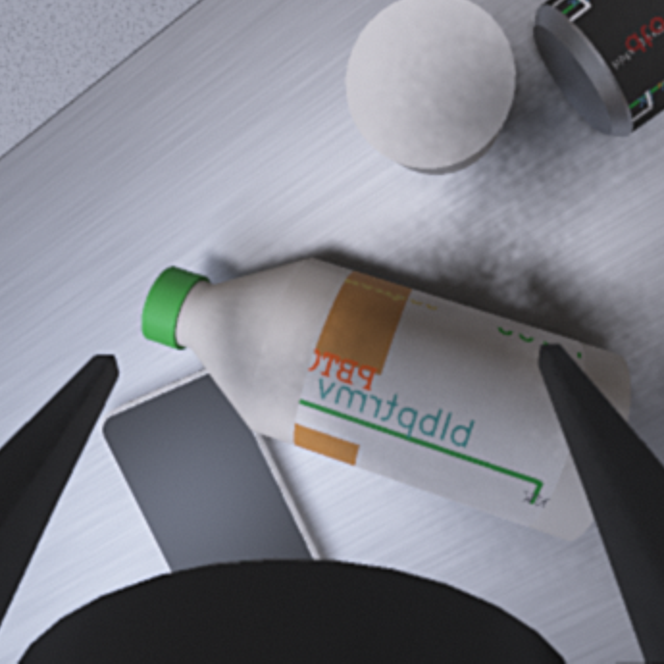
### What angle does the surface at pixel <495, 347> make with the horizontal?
About 55°.

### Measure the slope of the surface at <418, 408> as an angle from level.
About 6°.

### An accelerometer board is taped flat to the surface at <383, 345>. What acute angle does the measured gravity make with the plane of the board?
About 57°.

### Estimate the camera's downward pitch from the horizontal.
About 73°.

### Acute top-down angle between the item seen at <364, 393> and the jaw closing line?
About 18°.

